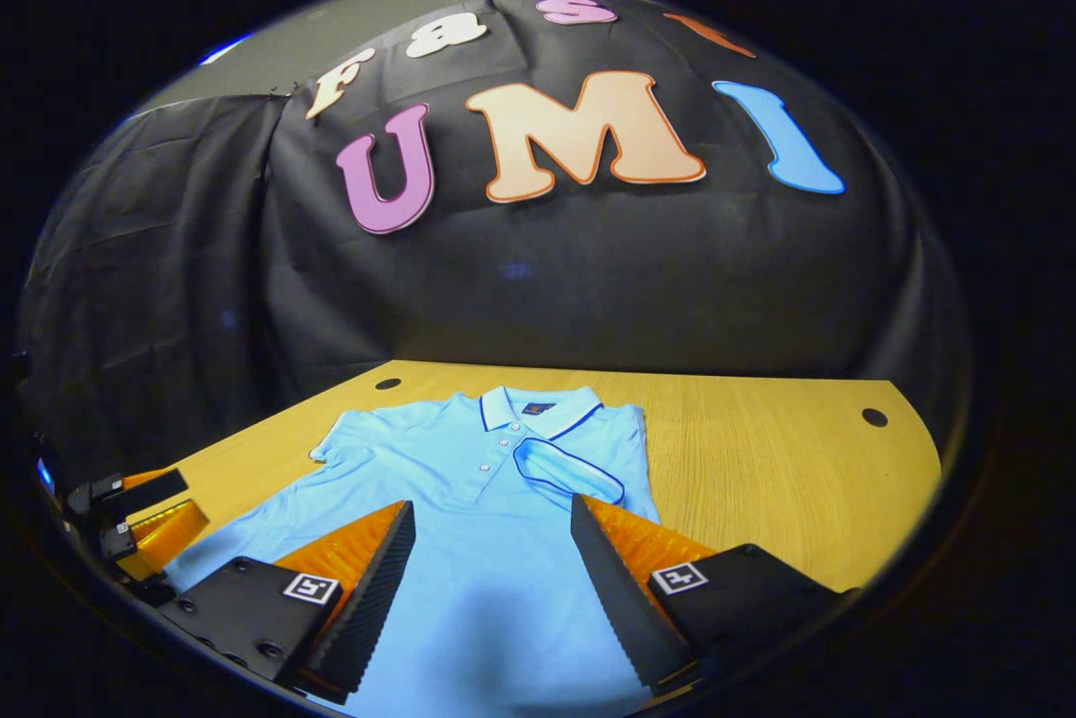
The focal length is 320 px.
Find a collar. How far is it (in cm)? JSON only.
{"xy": [576, 402], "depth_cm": 42.2}
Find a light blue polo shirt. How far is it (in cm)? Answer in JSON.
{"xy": [496, 492], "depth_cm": 28.1}
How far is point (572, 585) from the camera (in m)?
0.164
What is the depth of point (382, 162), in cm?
51.4
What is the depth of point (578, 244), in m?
0.460
